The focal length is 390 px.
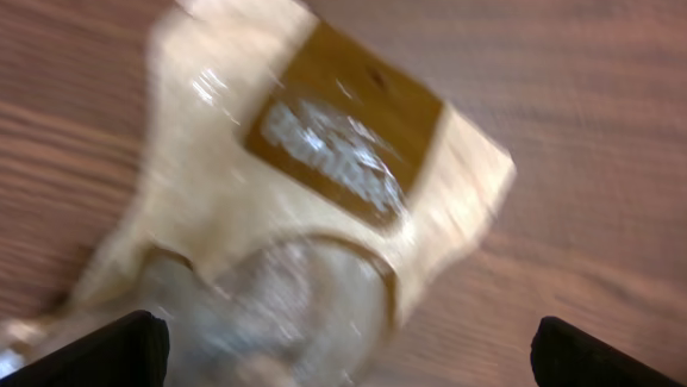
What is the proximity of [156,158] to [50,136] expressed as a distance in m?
0.06

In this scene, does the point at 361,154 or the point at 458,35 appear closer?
the point at 361,154

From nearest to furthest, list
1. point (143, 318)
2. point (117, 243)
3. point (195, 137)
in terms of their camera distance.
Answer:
1. point (143, 318)
2. point (195, 137)
3. point (117, 243)

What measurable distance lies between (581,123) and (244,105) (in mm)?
155

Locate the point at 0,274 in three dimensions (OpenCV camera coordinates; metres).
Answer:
(-0.145, 0.034, 0.163)

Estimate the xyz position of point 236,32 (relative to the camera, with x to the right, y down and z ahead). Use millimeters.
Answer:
(-39, -59, 142)

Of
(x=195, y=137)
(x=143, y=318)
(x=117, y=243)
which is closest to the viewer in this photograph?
(x=143, y=318)

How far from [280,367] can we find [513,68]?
164 millimetres

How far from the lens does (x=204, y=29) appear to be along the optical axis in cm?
14.2

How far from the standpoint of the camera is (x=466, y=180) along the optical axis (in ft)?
0.55

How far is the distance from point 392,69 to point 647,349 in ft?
0.62

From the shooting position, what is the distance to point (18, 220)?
0.16 meters

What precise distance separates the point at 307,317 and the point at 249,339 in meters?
0.02

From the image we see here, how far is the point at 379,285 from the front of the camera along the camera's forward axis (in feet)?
0.50

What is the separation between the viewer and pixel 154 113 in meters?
0.17

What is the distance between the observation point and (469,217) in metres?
0.17

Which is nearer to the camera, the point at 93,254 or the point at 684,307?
the point at 93,254

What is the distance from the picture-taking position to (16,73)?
0.525 ft

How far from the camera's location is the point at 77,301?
15.7cm

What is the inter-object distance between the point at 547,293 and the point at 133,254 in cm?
18.5

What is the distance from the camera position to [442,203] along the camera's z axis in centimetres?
15.9

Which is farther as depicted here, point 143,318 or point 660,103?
point 660,103

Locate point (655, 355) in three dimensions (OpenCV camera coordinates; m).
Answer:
(0.158, 0.082, 0.191)
